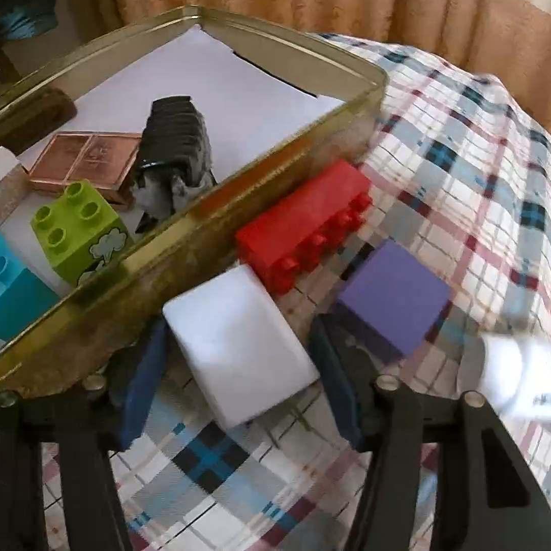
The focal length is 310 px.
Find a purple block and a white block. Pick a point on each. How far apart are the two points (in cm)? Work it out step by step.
Purple block: pixel (395, 297), depth ≈ 10.8 cm
White block: pixel (240, 348), depth ≈ 10.2 cm
Difference in the image plane ≈ 6.2 cm
Depth difference = 10.8 − 10.2 = 0.6 cm
Straight-line distance = √(difference in the image plane² + depth difference²) = √(6.2² + 0.6²) = 6.2 cm
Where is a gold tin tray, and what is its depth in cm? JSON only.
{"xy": [265, 175], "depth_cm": 11.1}
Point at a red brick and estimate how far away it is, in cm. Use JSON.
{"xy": [303, 226], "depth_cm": 11.6}
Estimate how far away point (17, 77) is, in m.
0.637
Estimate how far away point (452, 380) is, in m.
0.102
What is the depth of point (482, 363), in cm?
8.2
